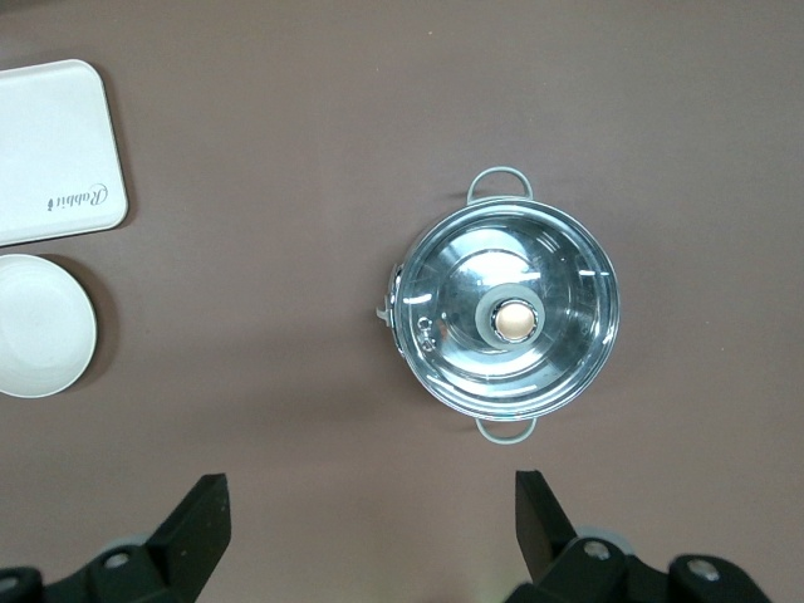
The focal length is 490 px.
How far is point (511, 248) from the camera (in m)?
0.607
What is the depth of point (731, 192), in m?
0.625
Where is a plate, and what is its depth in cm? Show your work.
Position in the image: (48, 329)
Edge pixels: (48, 260), (48, 395)
Size in pixels = 395 - 260 = 135 px
Physical size ≈ 18.9 cm
Distance = focal length · physical size / size in pixels = 490 · 18.9 / 135 = 68.6 cm
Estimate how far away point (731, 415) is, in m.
0.660
